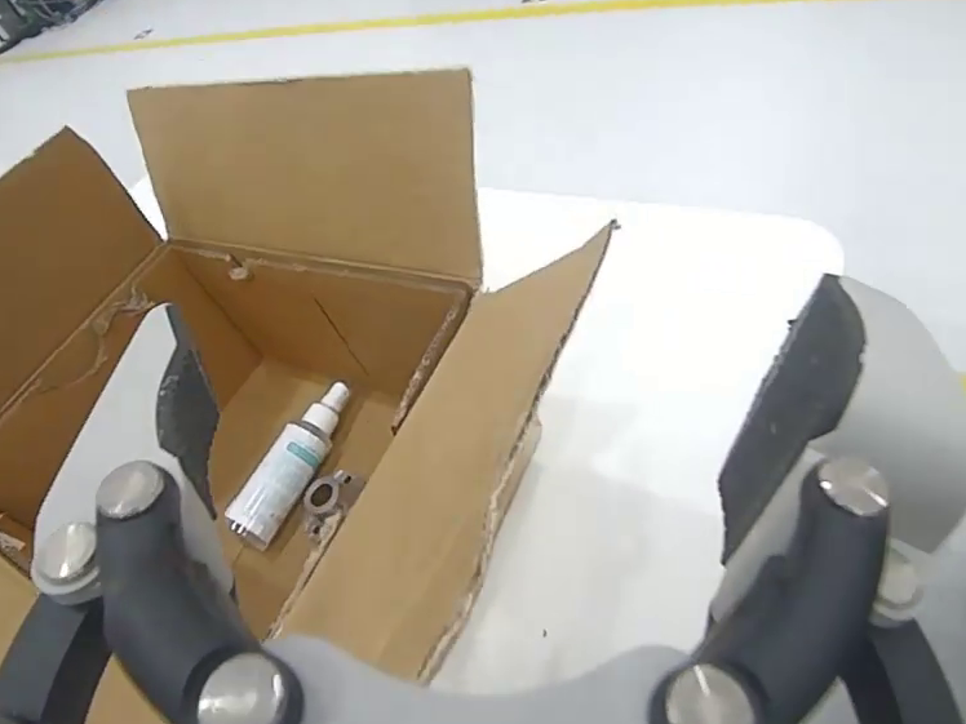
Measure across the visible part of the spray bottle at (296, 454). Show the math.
Physical span ≈ 13.6 cm
Edge pixels: (240, 536), (346, 385)
Span in pixels = √((346 − 240)² + (536 − 385)²) = 184 px
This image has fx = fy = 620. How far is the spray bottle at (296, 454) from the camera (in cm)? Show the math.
Depth = focal length × physical span ÷ span in pixels = 620 × 13.6 ÷ 184 = 45.8 cm
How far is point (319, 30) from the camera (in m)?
2.92
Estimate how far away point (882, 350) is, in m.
0.08
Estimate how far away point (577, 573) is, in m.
0.39
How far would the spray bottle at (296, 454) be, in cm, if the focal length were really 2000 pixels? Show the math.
Depth = focal length × physical span ÷ span in pixels = 2000 × 13.6 ÷ 184 = 147.8 cm
